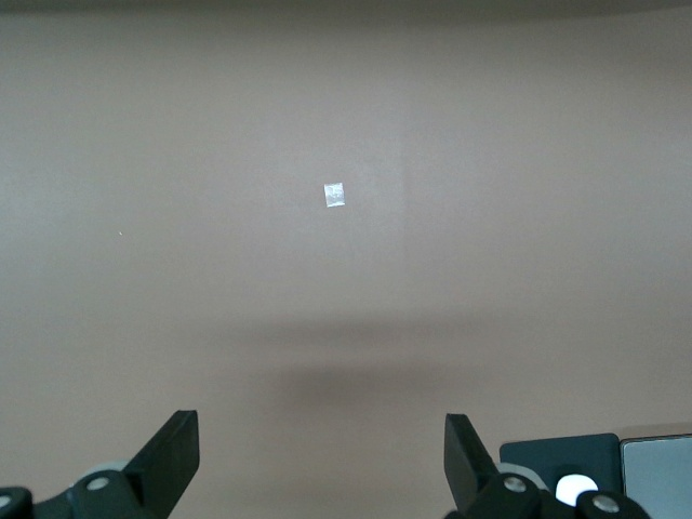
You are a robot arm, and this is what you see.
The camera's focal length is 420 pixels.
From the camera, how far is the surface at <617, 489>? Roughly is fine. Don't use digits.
fifty-seven centimetres
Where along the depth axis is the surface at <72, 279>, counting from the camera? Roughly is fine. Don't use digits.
fifty-seven centimetres
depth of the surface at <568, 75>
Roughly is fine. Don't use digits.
fifty-four centimetres
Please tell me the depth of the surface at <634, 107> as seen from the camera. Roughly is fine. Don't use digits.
fifty-four centimetres
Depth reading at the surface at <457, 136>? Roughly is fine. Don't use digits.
fifty-five centimetres
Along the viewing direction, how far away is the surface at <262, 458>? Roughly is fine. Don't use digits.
fifty-eight centimetres
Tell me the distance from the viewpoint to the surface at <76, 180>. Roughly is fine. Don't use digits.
fifty-six centimetres
